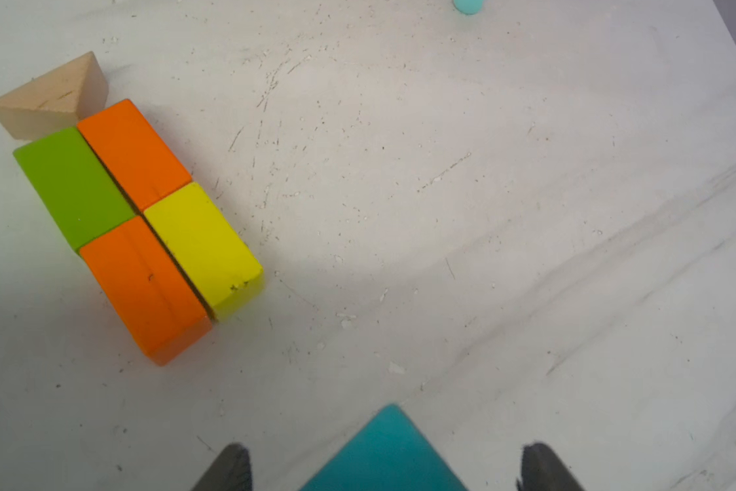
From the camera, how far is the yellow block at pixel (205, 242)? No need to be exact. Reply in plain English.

Close to 22 cm.

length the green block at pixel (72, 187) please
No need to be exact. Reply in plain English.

About 6 cm, I think.

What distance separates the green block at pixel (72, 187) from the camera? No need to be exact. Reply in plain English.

Somewhere near 22 cm.

